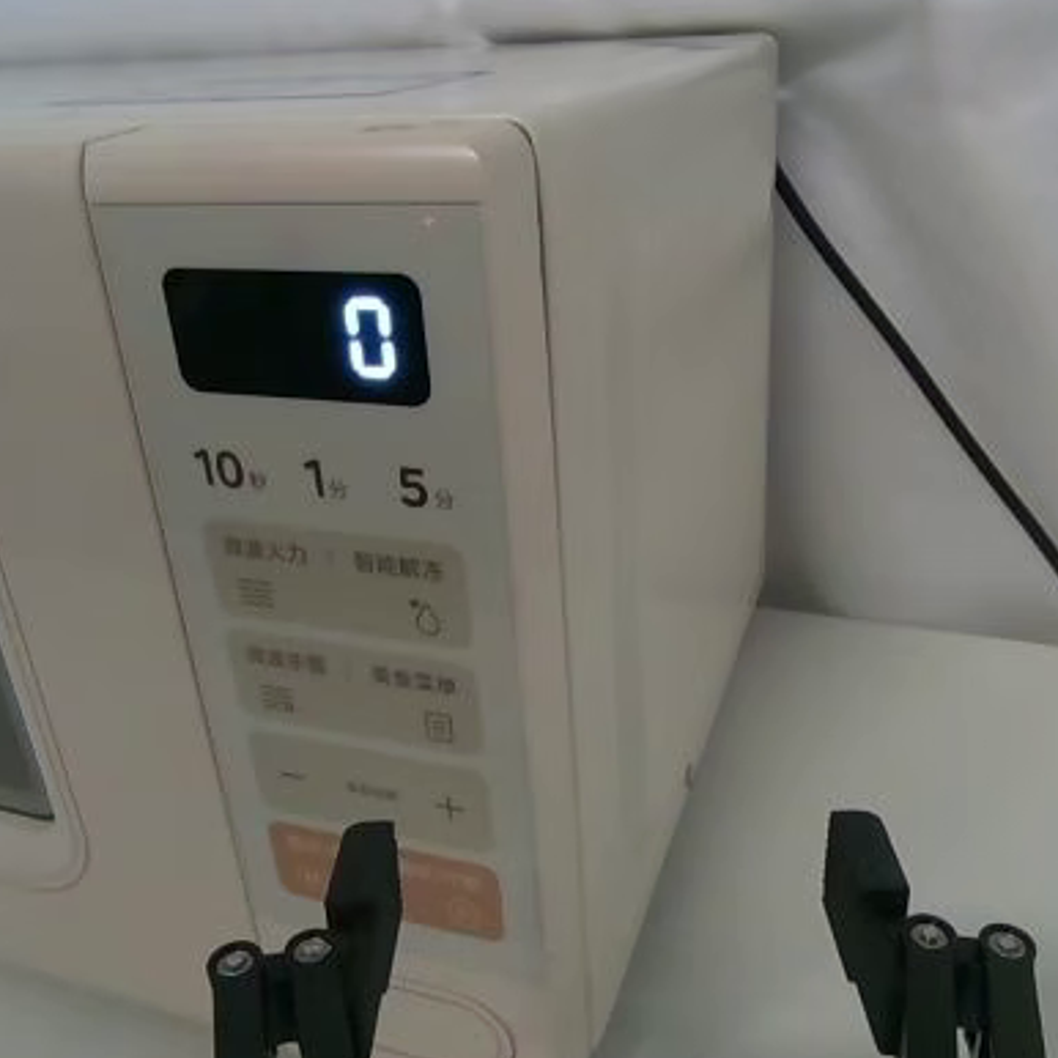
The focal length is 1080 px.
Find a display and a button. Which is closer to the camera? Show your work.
Display: at (327, 335), depth ≈ 19.1 cm
Button: at (437, 801), depth ≈ 23.2 cm
Depths: 19.1 < 23.2
Closer: display
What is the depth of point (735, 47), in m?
0.358
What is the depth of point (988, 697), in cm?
44.9
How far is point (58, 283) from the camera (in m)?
0.207
